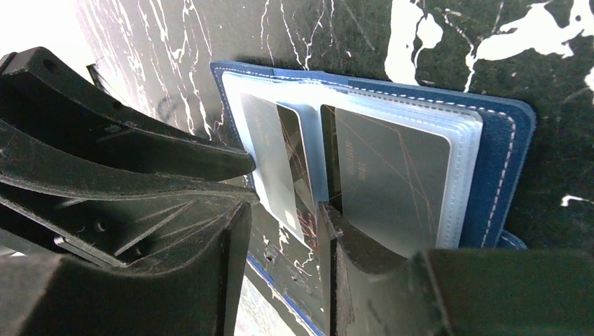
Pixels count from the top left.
Left/right offset of the card holder at pixel (433, 104) with respect to the end effector? right: 49 mm
